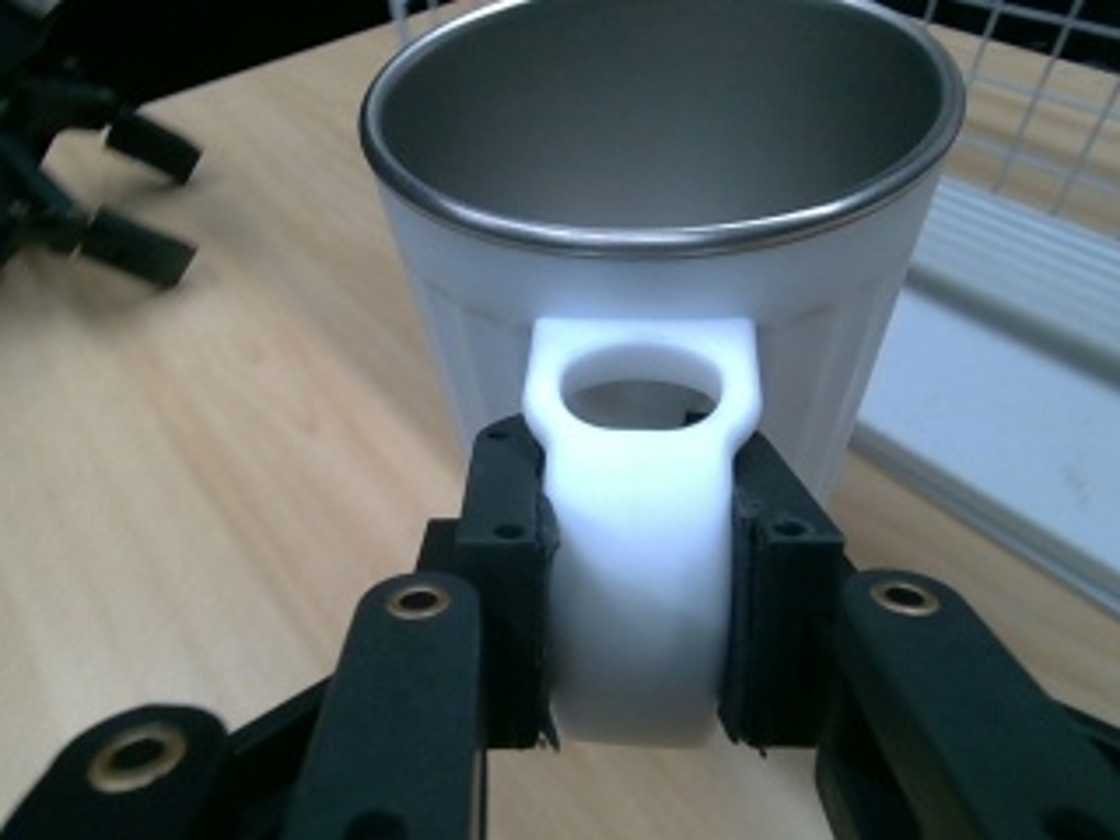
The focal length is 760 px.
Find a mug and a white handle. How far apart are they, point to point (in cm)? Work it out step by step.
Mug: pixel (628, 267), depth ~ 8.9 cm
White handle: pixel (638, 477), depth ~ 7.7 cm
Gap across the image ~ 2.4 cm
Depth gap = 8.9 - 7.7 = 1.2 cm
Distance = sqrt(gap across the image**2 + depth gap**2) = sqrt(2.4**2 + 1.2**2) = 2.7 cm
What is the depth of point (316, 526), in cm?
24.3
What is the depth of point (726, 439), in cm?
8.0
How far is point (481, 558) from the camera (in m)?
0.07
